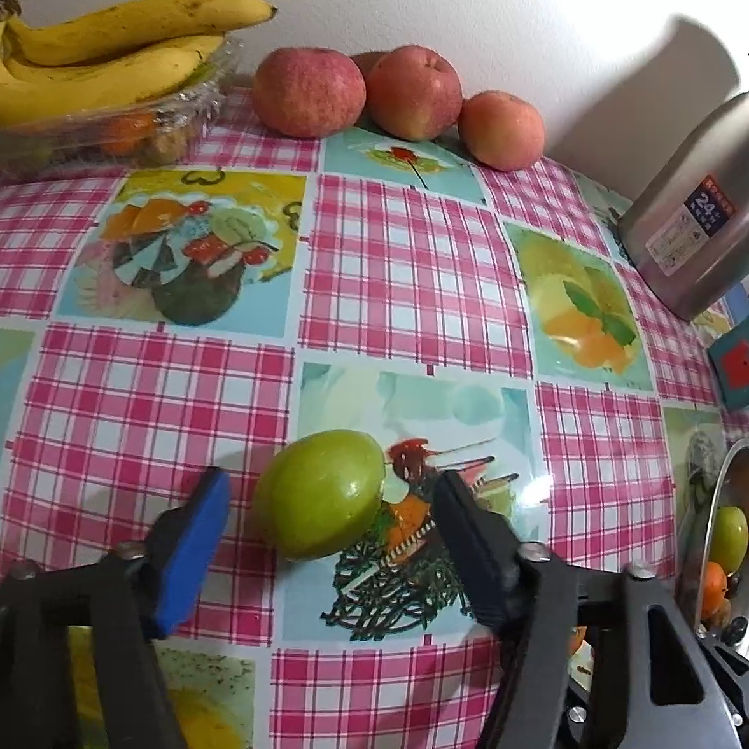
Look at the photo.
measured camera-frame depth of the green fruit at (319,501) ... 113 millimeters
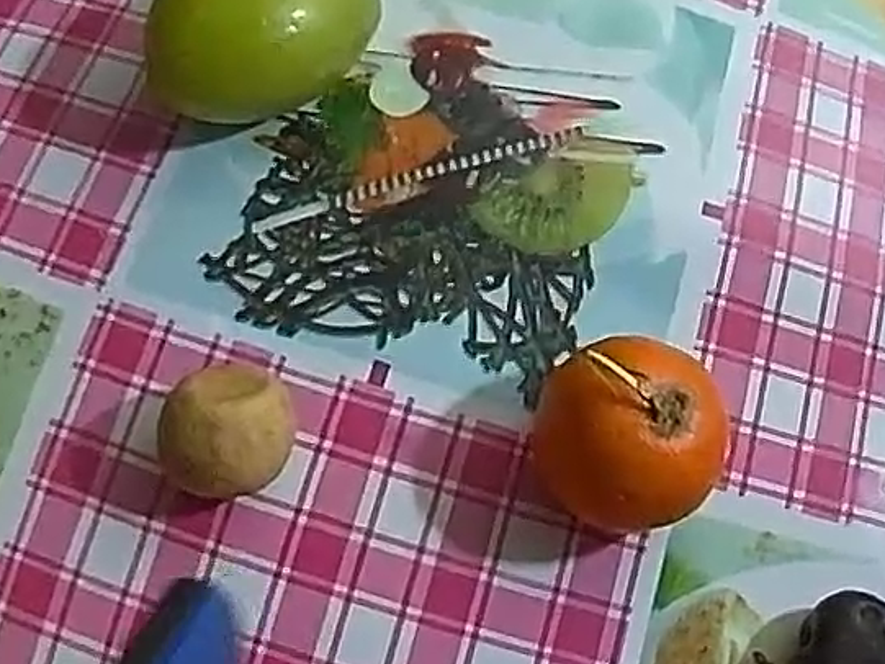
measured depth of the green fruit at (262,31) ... 188 millimeters
